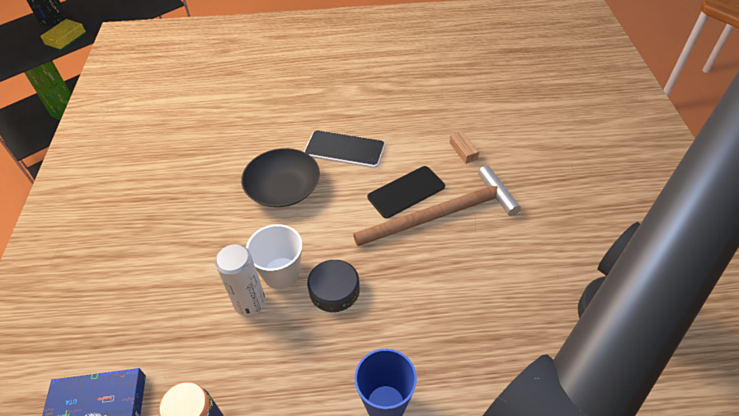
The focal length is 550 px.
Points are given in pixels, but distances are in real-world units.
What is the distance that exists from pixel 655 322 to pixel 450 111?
85.0cm

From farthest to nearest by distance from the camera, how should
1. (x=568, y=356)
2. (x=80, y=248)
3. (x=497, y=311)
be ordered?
(x=80, y=248)
(x=497, y=311)
(x=568, y=356)

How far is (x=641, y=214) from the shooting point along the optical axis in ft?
3.283

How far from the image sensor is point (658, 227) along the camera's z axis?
16.61 inches

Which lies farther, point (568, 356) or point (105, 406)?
point (105, 406)

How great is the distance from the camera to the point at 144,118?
1.206 m

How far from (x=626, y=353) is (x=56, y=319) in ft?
2.828

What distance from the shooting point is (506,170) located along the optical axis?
1.079 m

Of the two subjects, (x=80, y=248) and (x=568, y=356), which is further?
(x=80, y=248)

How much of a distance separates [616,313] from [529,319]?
48.0cm

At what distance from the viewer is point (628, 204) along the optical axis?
1016 mm

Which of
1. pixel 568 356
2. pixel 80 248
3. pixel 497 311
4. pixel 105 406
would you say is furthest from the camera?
pixel 80 248

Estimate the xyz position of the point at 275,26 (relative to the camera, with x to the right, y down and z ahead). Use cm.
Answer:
(-24.6, -47.2, 142.4)

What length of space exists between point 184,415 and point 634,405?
0.485m

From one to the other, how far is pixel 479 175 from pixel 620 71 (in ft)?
1.632

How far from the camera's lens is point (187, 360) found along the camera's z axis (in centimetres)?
84.2

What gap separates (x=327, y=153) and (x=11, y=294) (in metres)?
0.608

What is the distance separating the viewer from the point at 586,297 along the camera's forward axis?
854 mm

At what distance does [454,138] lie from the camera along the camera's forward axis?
1107mm

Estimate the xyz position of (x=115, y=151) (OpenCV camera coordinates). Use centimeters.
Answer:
(-53.0, -11.8, 114.2)

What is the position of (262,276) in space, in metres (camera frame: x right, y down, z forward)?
(-0.174, 0.112, 0.890)

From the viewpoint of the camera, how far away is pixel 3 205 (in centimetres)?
195.7

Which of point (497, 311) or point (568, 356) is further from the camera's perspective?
point (497, 311)
